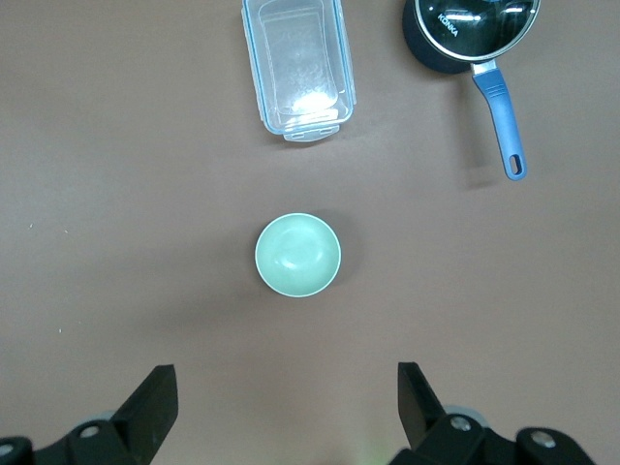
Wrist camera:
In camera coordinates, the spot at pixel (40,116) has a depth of 60cm.
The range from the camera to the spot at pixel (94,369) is 66cm.
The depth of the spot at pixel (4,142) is 60cm.
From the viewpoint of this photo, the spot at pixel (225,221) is 62cm away.
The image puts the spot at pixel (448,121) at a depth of 60cm.
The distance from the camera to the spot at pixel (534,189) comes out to 62cm.
